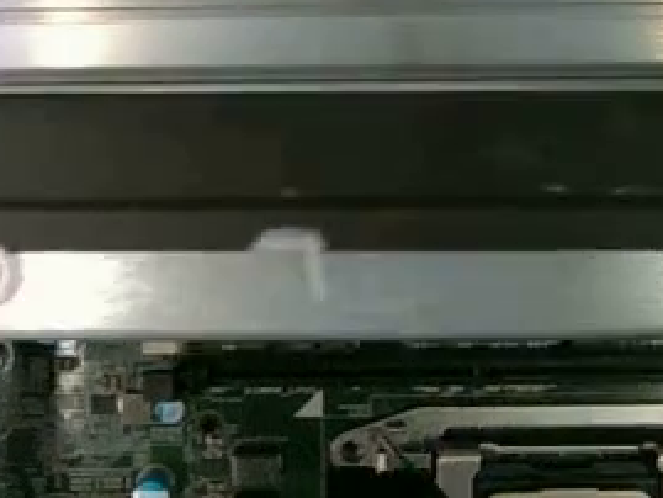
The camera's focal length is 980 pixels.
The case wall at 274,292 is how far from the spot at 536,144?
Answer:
They're about 0.9 in apart.
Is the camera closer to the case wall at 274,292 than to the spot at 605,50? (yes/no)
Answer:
Yes.
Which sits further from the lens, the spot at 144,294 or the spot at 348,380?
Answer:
The more distant is the spot at 348,380.
